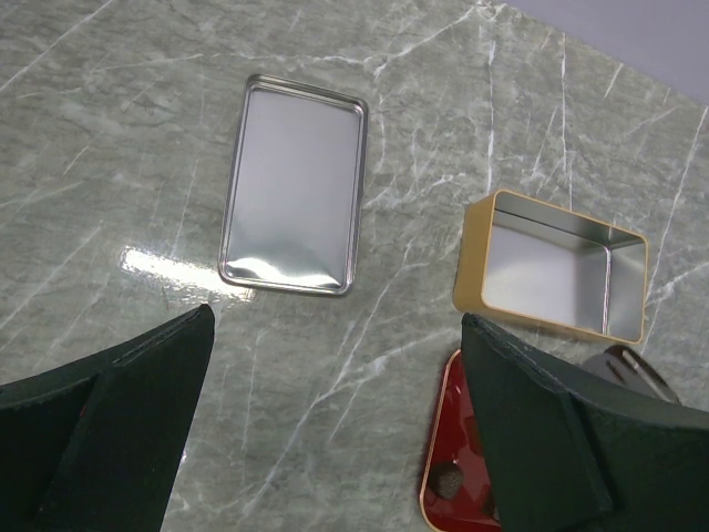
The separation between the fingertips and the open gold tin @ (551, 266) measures 39 centimeters.
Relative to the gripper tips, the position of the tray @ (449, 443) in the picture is lower.
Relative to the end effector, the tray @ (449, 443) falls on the right.
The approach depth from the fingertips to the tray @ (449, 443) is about 5 centimeters.
